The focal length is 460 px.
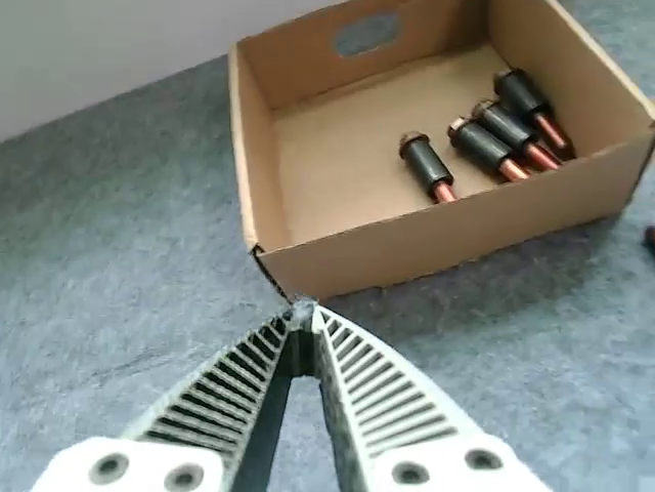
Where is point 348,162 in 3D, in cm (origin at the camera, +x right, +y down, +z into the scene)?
(2.1, -5.7, 34.1)

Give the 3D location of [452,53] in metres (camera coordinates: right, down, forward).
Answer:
(0.105, -0.148, 0.371)

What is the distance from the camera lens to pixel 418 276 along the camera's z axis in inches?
10.58

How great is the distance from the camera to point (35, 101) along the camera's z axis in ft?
1.58

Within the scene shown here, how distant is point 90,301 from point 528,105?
0.33 meters

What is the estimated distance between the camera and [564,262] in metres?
0.25

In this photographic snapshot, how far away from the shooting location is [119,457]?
73mm

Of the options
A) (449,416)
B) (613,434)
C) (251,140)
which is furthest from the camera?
(251,140)

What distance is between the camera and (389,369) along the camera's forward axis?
0.330 feet

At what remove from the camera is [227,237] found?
33.9 cm

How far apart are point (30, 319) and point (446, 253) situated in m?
0.30

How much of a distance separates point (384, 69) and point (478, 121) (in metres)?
0.11

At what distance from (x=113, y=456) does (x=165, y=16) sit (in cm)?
45.4

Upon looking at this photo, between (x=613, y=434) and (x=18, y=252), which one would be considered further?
(x=18, y=252)

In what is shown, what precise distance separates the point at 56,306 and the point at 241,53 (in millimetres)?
232

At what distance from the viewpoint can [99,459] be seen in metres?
0.07

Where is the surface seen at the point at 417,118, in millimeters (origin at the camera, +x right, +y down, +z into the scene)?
(72, -91, 347)

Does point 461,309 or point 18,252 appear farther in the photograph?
point 18,252

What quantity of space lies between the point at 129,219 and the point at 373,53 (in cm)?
23.3

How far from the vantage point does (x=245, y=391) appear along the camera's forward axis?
0.310ft

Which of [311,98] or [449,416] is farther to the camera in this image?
[311,98]

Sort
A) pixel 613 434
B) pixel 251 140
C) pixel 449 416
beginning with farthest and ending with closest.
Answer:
pixel 251 140 → pixel 613 434 → pixel 449 416

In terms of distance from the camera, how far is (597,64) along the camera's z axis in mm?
241
